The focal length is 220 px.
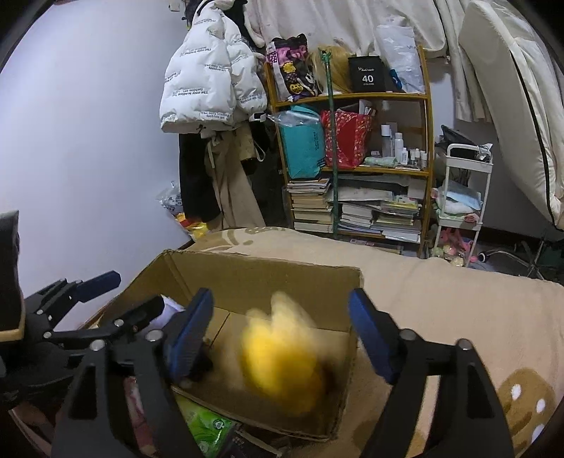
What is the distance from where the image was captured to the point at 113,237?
0.891 metres

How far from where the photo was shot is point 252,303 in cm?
26.6

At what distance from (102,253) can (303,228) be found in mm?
1092

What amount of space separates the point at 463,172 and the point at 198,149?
4.060 ft

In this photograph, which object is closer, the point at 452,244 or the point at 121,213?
the point at 452,244

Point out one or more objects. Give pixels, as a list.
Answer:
- blurred yellow plush (282, 366)

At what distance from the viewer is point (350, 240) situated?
106.6 centimetres

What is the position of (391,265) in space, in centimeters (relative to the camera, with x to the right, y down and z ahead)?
(19.1, 5.5, 34.2)

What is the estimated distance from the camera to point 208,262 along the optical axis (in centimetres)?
24.8

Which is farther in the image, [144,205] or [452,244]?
[144,205]

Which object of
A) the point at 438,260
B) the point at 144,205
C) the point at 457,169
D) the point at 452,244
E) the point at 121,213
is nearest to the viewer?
the point at 438,260

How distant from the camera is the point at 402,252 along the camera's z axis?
37.58 inches

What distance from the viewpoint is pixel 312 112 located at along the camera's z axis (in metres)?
0.824

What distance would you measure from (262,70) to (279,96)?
15.7 cm

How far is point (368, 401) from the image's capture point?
0.164 m

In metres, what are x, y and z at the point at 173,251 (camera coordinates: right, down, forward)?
(-0.140, 0.022, 0.260)

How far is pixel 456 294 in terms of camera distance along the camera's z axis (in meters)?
0.248

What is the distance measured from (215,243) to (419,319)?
47.3cm
